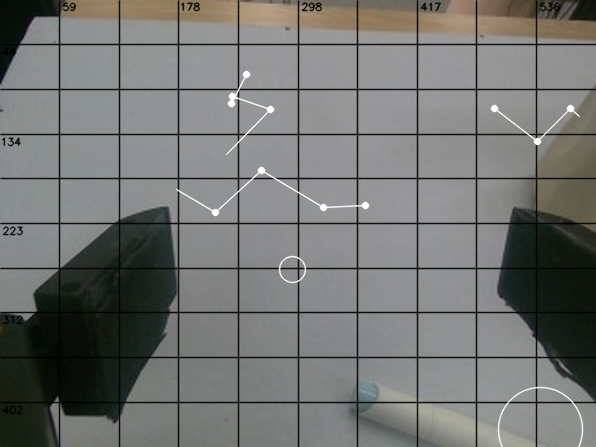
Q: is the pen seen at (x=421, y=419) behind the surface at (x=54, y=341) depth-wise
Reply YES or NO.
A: YES
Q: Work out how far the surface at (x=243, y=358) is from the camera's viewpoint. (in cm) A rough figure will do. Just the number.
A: 16
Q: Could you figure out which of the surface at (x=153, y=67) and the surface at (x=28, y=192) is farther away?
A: surface at (x=153, y=67)
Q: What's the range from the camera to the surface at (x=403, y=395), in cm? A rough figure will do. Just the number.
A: 15
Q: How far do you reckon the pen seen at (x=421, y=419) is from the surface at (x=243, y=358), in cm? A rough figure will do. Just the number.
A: 7
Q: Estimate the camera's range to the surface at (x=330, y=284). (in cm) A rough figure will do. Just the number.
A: 19
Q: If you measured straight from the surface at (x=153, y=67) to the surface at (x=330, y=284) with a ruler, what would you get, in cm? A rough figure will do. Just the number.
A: 21
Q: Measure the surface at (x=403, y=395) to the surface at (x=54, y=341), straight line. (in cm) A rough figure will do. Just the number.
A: 12
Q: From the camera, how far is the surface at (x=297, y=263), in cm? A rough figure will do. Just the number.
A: 20
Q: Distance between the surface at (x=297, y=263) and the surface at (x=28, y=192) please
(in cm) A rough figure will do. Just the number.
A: 14
